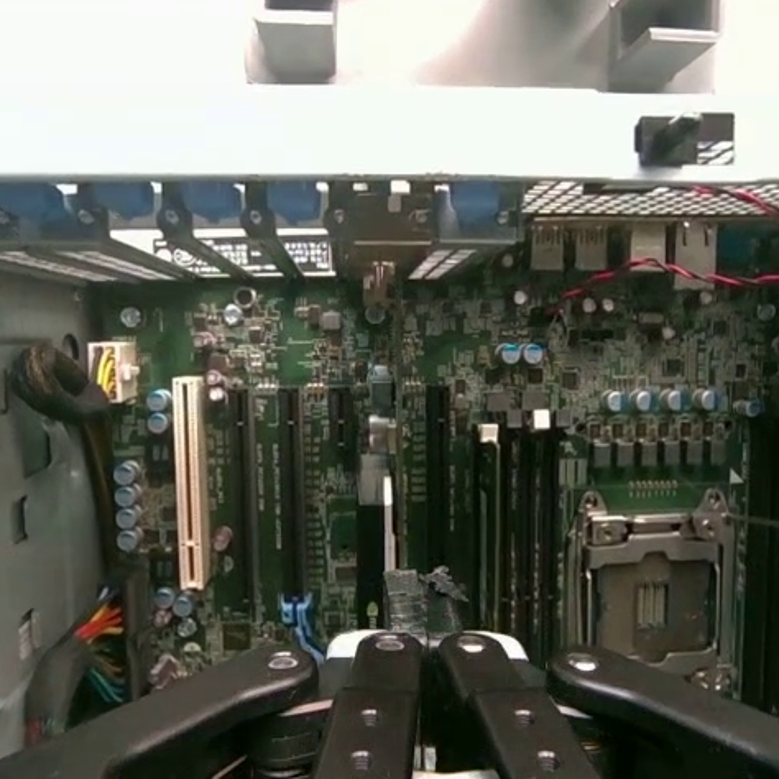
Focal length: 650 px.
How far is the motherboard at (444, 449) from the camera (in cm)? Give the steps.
Actual size ≈ 27.4 cm
Endpoints: (115, 442), (747, 457)
Apparent size = √((747 - 115)² + (457 - 442)²) = 632 px
Distance from the camera = focal length × actual size / apparent size = 650 × 27.4 / 632 = 28.2 cm
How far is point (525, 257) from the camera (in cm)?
26.5
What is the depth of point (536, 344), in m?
0.275
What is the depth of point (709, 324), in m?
0.280
